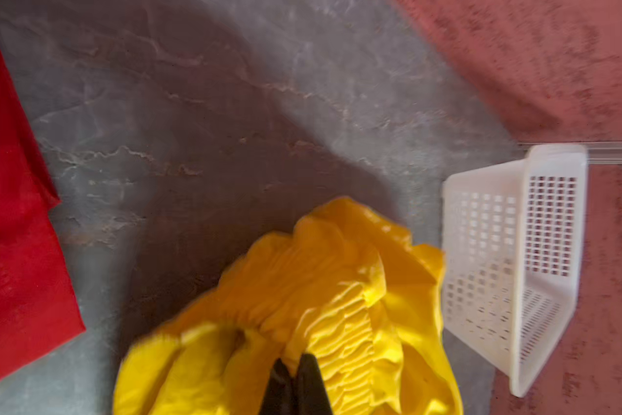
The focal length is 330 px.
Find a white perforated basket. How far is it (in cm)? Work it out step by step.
Pixel: (513, 206)
Opposite edges: (513, 393), (515, 161)
Size in the image = sqrt((515 - 513)**2 + (393 - 161)**2) = 232 px
True size ~ 23.9 cm
Depth = focal length * true size / size in the image = 330 * 23.9 / 232 = 34.0 cm
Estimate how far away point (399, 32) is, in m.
0.351
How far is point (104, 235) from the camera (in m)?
0.177
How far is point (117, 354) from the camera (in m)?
0.185
